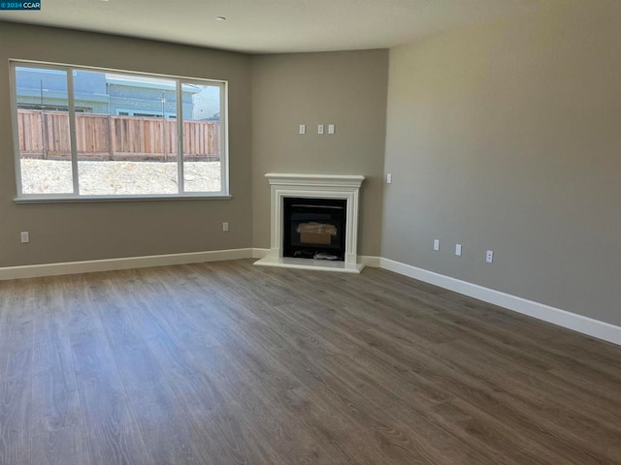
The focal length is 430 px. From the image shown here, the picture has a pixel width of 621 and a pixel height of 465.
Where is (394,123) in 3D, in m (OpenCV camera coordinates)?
(1.01, -1.31, 5.18)

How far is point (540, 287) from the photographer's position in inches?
146

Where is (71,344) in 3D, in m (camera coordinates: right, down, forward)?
(-1.67, 0.78, 3.02)

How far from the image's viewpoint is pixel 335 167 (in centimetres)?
546

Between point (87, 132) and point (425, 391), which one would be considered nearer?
point (425, 391)

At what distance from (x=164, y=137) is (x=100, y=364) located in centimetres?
329

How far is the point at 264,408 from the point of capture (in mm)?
2270

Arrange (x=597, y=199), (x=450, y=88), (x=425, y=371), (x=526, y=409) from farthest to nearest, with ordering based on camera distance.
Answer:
(x=450, y=88) > (x=597, y=199) > (x=425, y=371) > (x=526, y=409)

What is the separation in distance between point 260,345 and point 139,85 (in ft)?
12.0

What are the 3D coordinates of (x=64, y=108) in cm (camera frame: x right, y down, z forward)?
(-268, -136, 471)

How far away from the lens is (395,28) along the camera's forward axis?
430 cm

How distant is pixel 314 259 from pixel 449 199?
1935 millimetres

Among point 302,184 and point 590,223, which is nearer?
point 590,223

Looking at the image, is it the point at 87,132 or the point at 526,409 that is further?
the point at 87,132

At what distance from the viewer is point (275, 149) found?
18.5ft

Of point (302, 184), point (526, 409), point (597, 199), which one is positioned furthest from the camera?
point (302, 184)

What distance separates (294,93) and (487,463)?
4647 millimetres

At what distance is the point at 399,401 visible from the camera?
237 cm

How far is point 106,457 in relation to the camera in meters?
1.86

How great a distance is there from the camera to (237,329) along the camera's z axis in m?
3.33

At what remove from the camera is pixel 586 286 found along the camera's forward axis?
3.38m

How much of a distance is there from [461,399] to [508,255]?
77.8 inches

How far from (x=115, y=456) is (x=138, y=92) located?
432 cm
